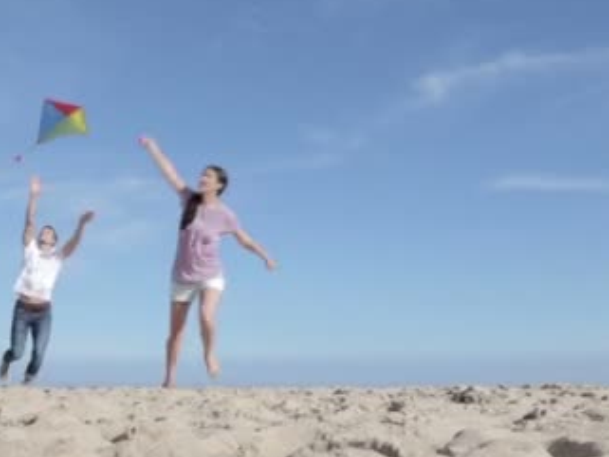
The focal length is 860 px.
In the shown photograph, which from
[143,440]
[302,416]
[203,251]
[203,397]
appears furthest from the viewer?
[203,251]

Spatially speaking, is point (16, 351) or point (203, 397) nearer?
point (203, 397)

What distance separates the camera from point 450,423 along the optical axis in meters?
3.97

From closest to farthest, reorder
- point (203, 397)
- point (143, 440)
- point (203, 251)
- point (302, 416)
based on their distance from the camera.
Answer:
point (143, 440), point (302, 416), point (203, 397), point (203, 251)

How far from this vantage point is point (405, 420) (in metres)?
4.01

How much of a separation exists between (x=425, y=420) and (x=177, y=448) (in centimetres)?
135

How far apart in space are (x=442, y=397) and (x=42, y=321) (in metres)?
3.91

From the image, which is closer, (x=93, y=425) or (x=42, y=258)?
(x=93, y=425)

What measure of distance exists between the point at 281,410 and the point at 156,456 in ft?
5.38

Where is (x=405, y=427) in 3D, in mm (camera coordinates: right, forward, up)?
(444, 3755, -880)

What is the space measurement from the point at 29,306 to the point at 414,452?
5272mm

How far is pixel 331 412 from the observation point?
4469 mm

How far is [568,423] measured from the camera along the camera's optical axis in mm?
3882

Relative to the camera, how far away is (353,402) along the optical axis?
5.01 m

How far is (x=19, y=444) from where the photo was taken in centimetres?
314

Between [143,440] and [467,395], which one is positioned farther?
[467,395]

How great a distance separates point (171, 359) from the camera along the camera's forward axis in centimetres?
675

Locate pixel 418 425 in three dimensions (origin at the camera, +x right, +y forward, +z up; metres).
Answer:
(0.51, 3.82, -0.89)

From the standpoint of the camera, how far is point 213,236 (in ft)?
22.3

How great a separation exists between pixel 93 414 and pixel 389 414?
1.45 m

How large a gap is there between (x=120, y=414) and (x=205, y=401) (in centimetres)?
82

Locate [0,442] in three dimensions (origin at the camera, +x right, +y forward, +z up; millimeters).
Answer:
(-1100, 3182, -780)

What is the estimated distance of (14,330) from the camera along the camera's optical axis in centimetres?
761
